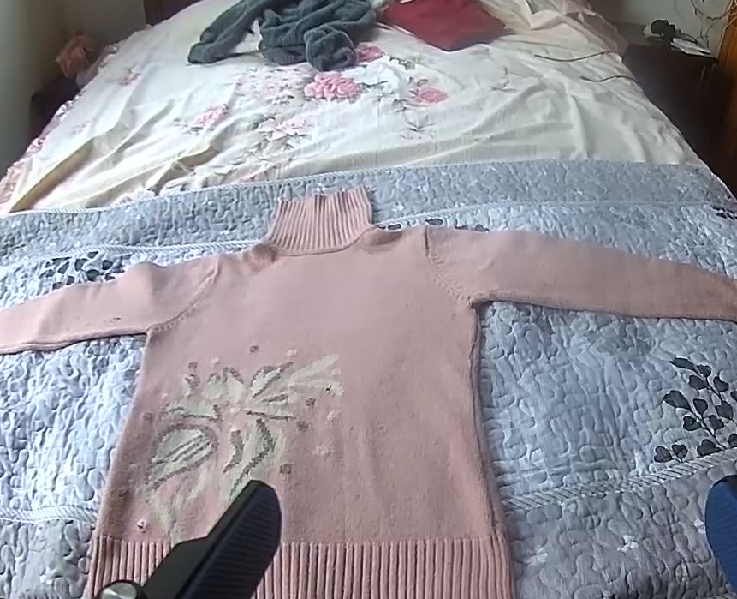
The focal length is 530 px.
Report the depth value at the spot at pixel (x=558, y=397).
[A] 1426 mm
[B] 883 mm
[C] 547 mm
[C] 547 mm

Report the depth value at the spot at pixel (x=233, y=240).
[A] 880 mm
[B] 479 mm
[A] 880 mm

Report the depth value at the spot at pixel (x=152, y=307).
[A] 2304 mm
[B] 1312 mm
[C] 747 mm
[C] 747 mm

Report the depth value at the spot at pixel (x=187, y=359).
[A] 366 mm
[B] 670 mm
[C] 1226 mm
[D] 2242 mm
[B] 670 mm

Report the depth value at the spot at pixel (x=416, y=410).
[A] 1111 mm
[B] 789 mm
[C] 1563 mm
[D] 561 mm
[D] 561 mm

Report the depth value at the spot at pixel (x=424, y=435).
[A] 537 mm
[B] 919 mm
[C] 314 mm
[A] 537 mm

